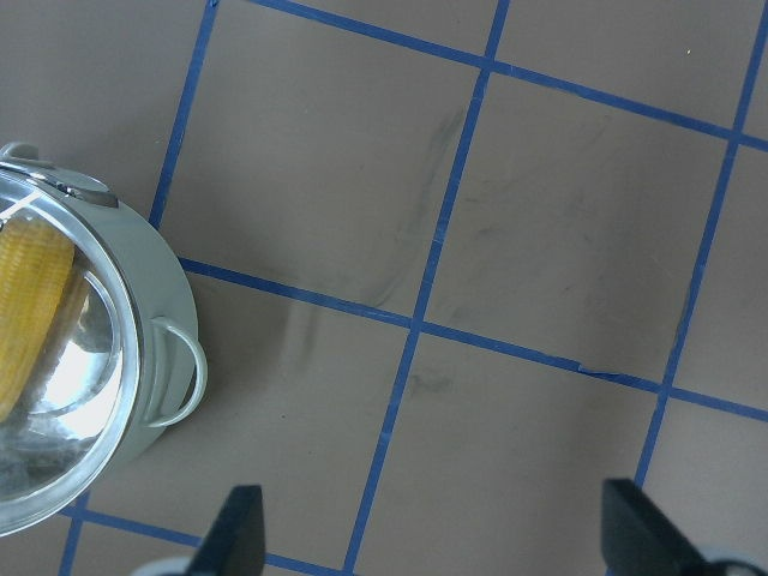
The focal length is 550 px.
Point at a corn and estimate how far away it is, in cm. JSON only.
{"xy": [36, 252], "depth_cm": 38.9}
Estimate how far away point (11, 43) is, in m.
0.469
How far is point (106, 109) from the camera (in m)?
0.475
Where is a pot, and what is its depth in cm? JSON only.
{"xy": [124, 333], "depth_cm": 35.5}
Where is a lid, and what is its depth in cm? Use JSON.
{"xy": [67, 318], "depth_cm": 42.5}
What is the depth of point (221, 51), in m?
0.477
